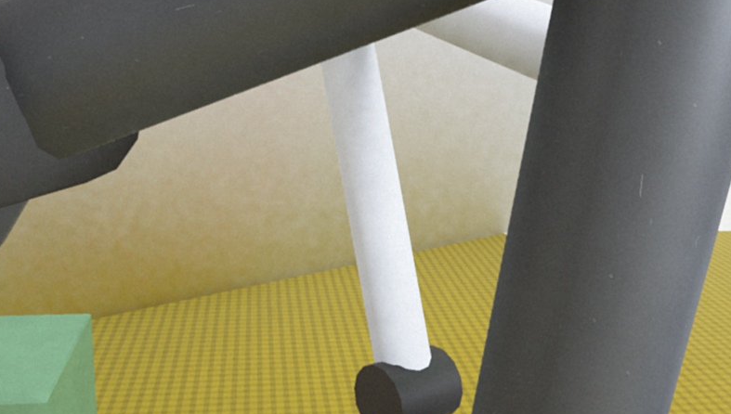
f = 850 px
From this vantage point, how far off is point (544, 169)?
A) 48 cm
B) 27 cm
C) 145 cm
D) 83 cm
B) 27 cm
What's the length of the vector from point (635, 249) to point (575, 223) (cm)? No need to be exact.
2 cm
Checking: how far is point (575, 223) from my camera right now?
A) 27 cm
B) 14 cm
A) 27 cm
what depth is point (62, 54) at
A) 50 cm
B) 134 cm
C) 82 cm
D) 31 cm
D) 31 cm
